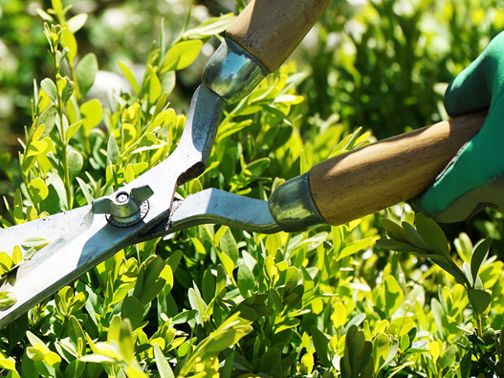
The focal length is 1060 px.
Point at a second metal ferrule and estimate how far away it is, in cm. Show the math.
Position in the image: (232, 71)
Edges: (215, 50), (250, 92)
Apparent size = √((250 - 215)² + (92 - 50)²) = 55 px
True size ≈ 3.4 cm
Depth = focal length · true size / apparent size = 1060 · 3.4 / 55 = 65.5 cm
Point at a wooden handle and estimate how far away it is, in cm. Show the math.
Position in the image: (388, 170)
Edges: (316, 204), (484, 119)
Apparent size = √((484 - 316)² + (204 - 119)²) = 188 px
True size ≈ 11.0 cm
Depth = focal length · true size / apparent size = 1060 · 11.0 / 188 = 62.0 cm
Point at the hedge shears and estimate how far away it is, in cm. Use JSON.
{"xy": [189, 160], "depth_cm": 66.2}
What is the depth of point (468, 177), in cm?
60.8
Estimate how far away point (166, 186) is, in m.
0.651
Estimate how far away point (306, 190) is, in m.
0.621
